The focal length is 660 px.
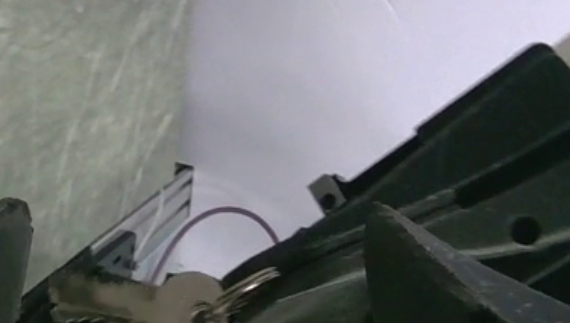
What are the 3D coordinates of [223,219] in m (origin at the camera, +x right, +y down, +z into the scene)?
(-0.082, 0.074, 0.852)

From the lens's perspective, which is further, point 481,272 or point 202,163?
point 202,163

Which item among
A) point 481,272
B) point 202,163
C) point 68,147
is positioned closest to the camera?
point 481,272

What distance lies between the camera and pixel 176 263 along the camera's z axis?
2.795 ft

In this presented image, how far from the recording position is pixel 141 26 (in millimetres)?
597

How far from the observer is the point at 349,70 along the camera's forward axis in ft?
2.516

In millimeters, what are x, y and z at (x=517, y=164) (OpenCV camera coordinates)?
(66, 1, 194)

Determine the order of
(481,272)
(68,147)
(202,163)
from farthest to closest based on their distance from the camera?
(202,163) → (68,147) → (481,272)

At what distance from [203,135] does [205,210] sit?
3.91 inches

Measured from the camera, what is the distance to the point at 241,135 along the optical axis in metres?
0.813

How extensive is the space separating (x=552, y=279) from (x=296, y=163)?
597 millimetres

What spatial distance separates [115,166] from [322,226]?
467 mm

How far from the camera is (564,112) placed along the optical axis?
19.8cm

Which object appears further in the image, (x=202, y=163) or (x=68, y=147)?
(x=202, y=163)

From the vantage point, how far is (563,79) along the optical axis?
0.669 feet

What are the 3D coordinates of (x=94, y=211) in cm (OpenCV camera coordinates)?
(-17.2, 4.5, 57.9)

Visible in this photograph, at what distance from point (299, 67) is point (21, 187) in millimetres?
408

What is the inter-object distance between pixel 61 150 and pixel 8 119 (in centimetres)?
8.2

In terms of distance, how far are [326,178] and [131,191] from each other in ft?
1.458

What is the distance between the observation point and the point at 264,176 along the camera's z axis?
822mm

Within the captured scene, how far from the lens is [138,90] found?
0.617 m

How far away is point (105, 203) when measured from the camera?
0.596 m
